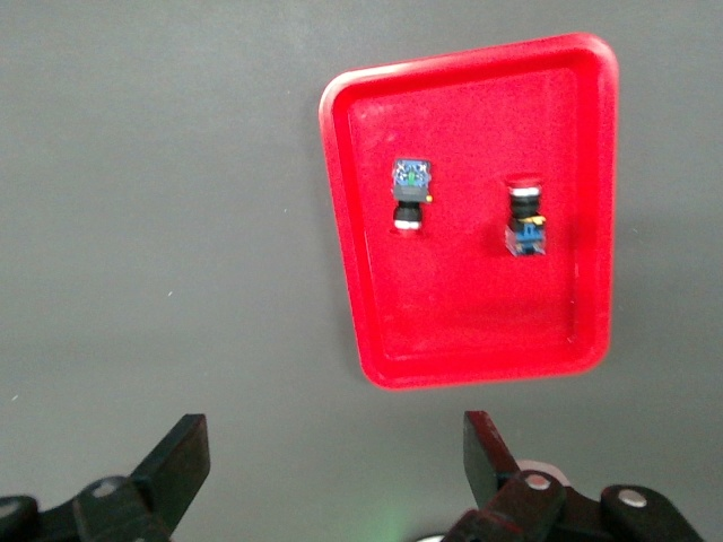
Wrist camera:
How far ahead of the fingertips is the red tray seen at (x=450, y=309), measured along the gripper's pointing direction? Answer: Around 32 centimeters to go.
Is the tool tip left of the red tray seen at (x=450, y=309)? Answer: yes
